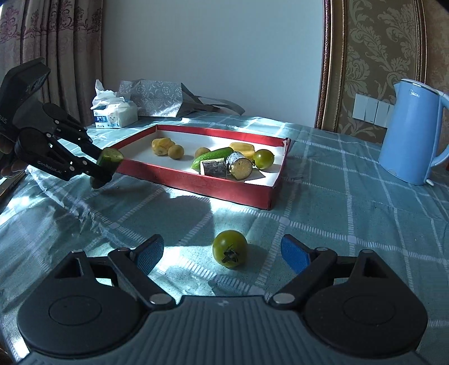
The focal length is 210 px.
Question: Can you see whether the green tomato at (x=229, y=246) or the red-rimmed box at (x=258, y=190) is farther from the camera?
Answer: The red-rimmed box

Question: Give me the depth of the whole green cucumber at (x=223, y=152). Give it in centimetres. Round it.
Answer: 33 cm

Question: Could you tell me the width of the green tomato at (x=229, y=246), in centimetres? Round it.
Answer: 3 cm

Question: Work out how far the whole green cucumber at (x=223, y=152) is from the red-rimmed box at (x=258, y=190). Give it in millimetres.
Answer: 110 mm

